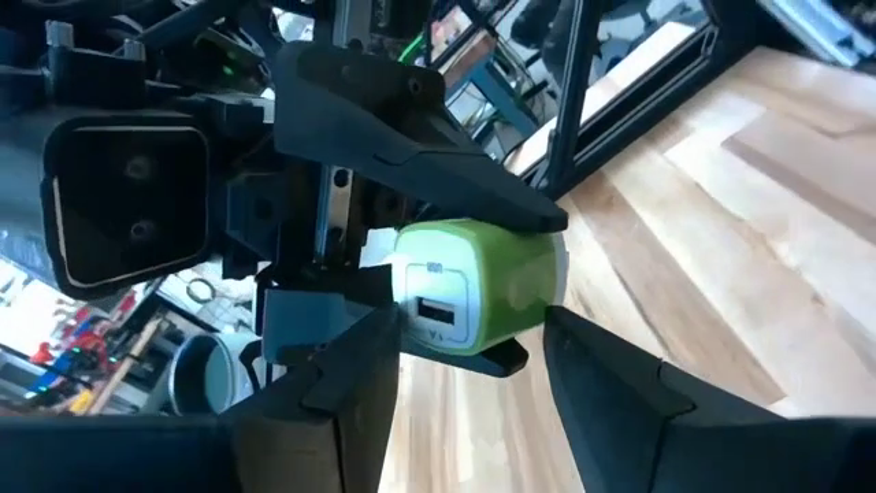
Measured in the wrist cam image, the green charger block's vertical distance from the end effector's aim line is 0.8 in up.
